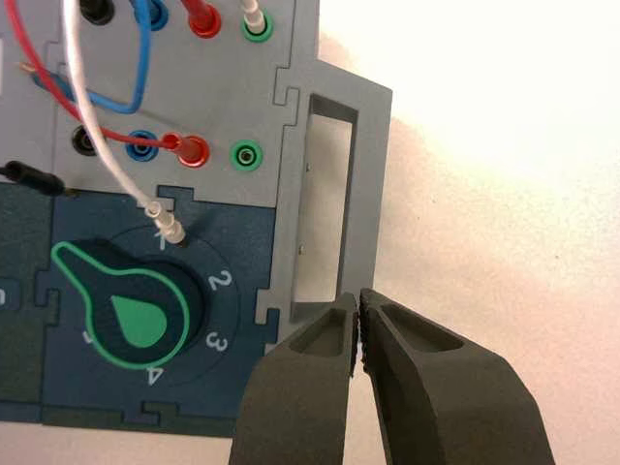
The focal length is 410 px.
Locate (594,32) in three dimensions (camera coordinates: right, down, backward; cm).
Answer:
(19.2, -13.5, -26.3)

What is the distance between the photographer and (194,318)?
177mm

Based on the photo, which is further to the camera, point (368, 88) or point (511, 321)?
point (511, 321)

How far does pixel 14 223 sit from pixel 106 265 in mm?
57

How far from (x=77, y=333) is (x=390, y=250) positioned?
0.599ft

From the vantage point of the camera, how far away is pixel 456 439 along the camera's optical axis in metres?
0.068

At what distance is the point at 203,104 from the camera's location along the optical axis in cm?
18.6

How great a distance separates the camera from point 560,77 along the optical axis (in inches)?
10.45

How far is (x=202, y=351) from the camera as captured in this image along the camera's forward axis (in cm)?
19.3

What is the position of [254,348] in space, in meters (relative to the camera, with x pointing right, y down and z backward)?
(-0.025, 0.054, -0.193)

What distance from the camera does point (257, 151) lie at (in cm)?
18.6

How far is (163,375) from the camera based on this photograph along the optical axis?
0.636 feet

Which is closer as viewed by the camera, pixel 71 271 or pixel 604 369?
pixel 71 271

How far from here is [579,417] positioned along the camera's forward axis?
0.280 meters

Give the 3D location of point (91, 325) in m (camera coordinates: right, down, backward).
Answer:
(-0.088, 0.038, -0.172)

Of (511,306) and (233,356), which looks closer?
(233,356)

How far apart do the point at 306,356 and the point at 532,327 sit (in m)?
0.249

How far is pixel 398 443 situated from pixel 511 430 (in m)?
0.040

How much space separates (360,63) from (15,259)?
0.721ft

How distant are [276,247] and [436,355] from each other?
0.114 metres

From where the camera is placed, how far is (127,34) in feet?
0.606
